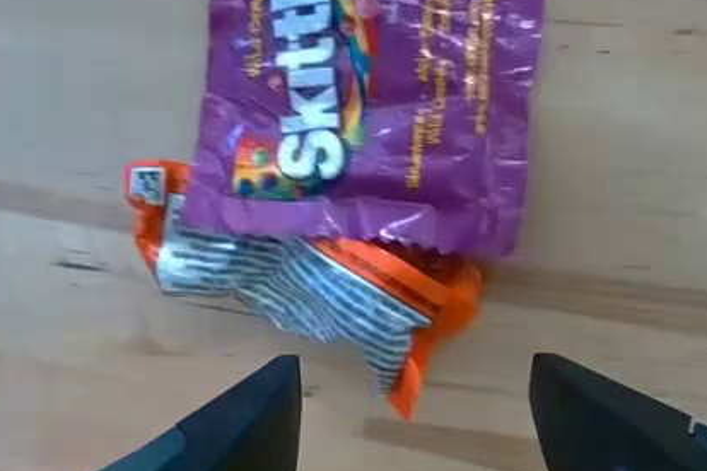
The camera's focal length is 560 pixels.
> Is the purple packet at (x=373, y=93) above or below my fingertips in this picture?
above
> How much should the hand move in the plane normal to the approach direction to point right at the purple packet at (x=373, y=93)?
11 mm to the left; 52 mm up
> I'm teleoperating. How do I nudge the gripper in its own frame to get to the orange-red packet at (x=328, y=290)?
20 mm to the left; 15 mm up; 10 mm forward
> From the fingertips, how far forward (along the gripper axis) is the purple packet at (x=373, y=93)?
approx. 25 mm
